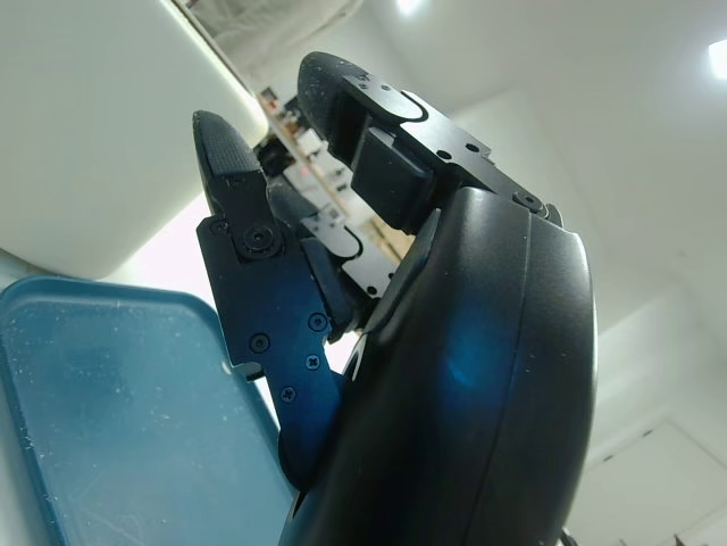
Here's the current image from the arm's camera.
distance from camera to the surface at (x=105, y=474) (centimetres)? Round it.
Approx. 16 centimetres.
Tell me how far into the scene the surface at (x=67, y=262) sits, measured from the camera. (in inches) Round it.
Approx. 9 inches.
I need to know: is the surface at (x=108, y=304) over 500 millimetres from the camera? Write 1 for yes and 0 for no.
0
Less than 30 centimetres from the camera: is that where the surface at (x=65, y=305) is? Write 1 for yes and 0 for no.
1
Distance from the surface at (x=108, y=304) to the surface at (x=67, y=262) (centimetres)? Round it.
Approx. 4 centimetres.
